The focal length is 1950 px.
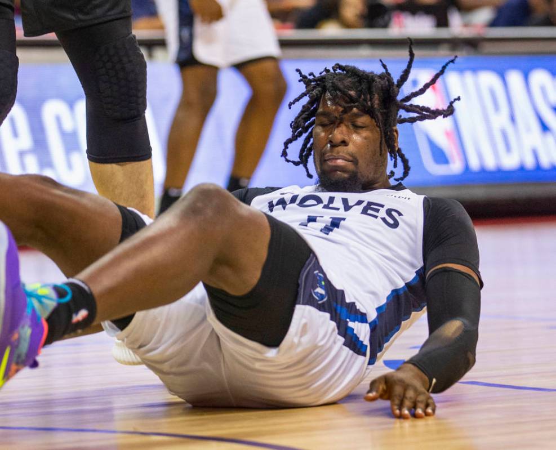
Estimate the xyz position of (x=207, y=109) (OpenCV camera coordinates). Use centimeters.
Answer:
(-34, -56, 945)

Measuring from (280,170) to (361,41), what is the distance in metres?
1.45

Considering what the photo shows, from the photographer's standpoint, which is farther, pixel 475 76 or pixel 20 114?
pixel 475 76

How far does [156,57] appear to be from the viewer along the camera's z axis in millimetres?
12555

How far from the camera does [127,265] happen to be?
10.2 feet

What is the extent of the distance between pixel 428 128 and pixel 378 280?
30.6ft

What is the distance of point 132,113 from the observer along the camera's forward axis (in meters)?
5.13

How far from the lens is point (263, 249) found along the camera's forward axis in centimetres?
345

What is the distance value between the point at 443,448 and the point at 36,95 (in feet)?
29.8

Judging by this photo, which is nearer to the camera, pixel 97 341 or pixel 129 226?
pixel 129 226

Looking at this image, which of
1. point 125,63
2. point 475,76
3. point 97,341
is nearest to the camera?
point 125,63

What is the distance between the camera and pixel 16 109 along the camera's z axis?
11.6 m

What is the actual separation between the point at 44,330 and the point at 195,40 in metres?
6.49

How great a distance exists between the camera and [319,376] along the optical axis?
3.73 metres

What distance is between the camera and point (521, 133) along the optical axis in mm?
13953

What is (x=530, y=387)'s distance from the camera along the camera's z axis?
405cm

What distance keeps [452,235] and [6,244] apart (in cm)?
146

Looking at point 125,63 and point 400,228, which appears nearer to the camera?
point 400,228

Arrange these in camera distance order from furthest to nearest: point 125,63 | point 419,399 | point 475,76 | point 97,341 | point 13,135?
point 475,76 > point 13,135 > point 97,341 > point 125,63 > point 419,399

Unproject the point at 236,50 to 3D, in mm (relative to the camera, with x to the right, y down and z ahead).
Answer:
(-201, -849, 9500)

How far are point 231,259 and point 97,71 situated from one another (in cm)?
179

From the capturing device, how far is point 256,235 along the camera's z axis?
342 cm

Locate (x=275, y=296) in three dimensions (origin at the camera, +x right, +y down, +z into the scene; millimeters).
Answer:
(-4, 128, 3492)
